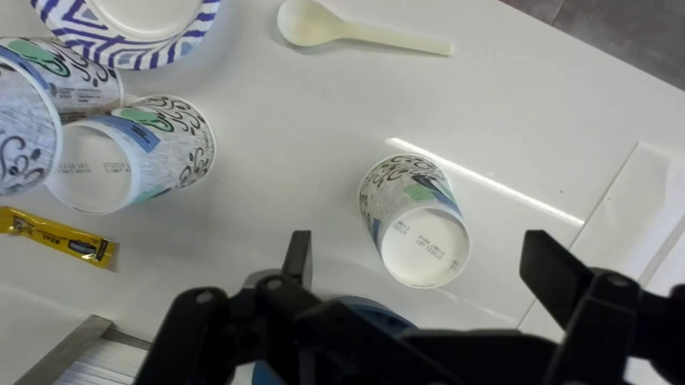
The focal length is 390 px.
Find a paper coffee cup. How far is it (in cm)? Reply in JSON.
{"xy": [408, 205], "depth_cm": 26.2}
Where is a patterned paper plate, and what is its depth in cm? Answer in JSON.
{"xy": [129, 33], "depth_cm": 32.8}
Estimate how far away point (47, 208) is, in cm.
37.8
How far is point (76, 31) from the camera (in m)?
0.303
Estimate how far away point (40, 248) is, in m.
0.392
